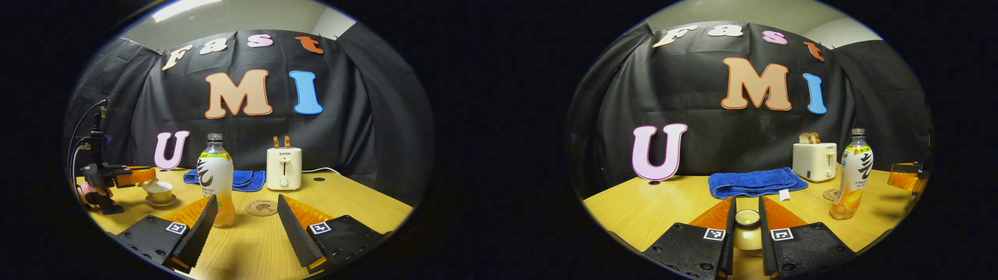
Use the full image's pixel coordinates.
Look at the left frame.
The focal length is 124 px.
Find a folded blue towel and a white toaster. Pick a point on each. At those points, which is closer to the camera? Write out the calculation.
Folded blue towel: pixel (238, 179), depth ≈ 48.3 cm
White toaster: pixel (284, 168), depth ≈ 37.5 cm
Compare the depths: 37.5 < 48.3
Answer: white toaster
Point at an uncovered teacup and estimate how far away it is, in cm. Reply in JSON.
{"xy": [160, 191], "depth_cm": 21.8}
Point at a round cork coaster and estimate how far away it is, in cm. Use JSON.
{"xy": [261, 207], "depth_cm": 28.3}
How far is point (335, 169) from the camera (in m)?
0.550
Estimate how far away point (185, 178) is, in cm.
45.7
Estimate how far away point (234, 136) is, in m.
0.653
